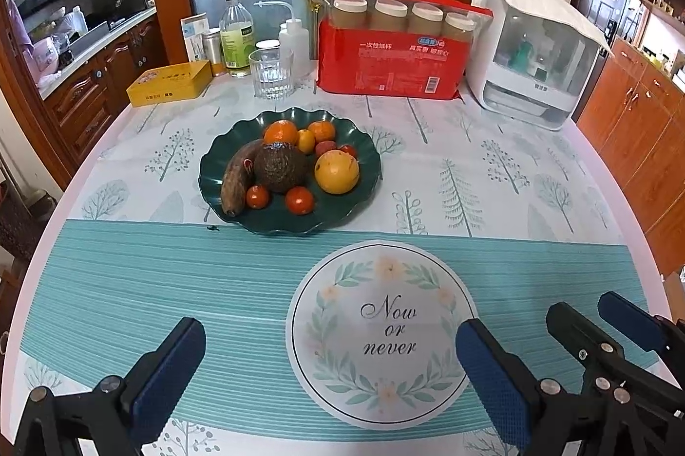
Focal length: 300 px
To get to the spot where the dark green scalloped plate at (332, 208) is, the large orange at (278, 131) should go, by the camera's axes, 7.0 cm right, 10.3 cm down and 1.0 cm back.
In camera directions, the dark green scalloped plate at (332, 208) must be moved to the avocado at (281, 166) by 5.9 cm left, 4.6 cm up and 2.6 cm back.
